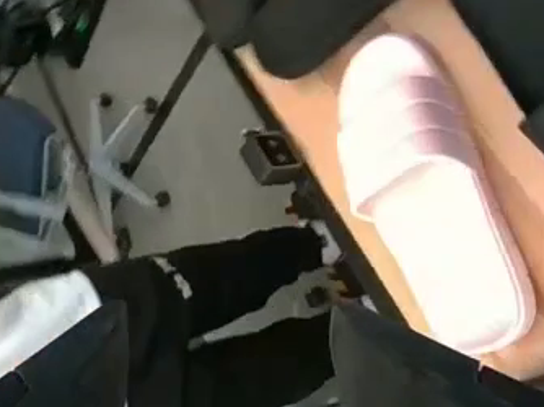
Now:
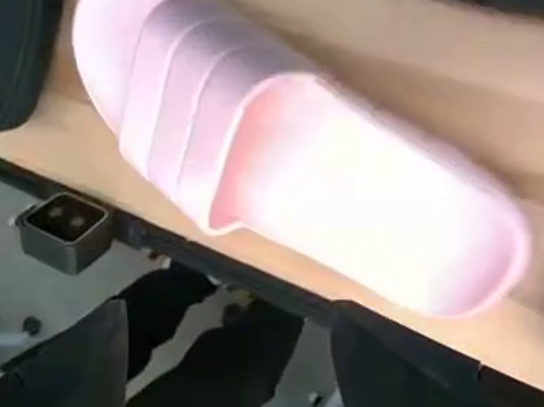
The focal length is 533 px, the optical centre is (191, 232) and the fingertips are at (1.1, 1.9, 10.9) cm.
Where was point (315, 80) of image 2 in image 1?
[470, 173]
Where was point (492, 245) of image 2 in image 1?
[499, 325]
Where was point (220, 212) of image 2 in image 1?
[367, 206]
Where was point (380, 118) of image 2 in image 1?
[492, 215]
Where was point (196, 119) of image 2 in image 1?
[391, 150]
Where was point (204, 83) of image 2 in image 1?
[408, 134]
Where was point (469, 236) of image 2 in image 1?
[492, 313]
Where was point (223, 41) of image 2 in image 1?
[437, 119]
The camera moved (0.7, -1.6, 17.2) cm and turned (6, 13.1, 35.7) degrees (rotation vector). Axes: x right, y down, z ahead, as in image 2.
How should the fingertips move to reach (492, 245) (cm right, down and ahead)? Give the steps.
Match in image 1: (499, 325)
Lens distortion: small
Corrected for the turn = (499, 325) rotated by (-6, -13.1, -35.7) degrees = (373, 222)
Shift in x = 373 - 492 = -119 px
Pixels from centre = 373 - 191 = 182 px
Depth = (focal length * move right - pixels from centre * move ahead) / shift = (533 * 0.7 - 182 * 17.2) / (-119) = (373.1 - 3130.4) / (-119) = -2757.3 / (-119) = 23.2 cm
Right of the camera: about 13.3 cm
Down from the camera: about 0.6 cm
From the fingertips = (right, down, depth) - fingertips = (13.3, 0.6, 23.2) - (1.1, 1.9, 10.9) = (12.2, -1.3, 12.3) cm
Would the fingertips close on that exact spot? no
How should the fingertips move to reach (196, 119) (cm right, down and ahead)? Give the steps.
Match in image 1: (391, 150)
Lens distortion: small, but the parallax is too slight for a reliable depth
Depth: about 23.6 cm
Right of the camera = (x - centre x) * depth / focal length = (196 - 191) * 23.6 / 533 = 0.2 cm
Down from the camera = (y - centre y) * depth / focal length = (119 - 232) * 23.6 / 533 = -5.0 cm
From the fingertips = (right, down, depth) - fingertips = (0.2, -5.0, 23.6) - (1.1, 1.9, 10.9) = (-0.9, -6.9, 12.7) cm
Would the fingertips close on that exact spot? no
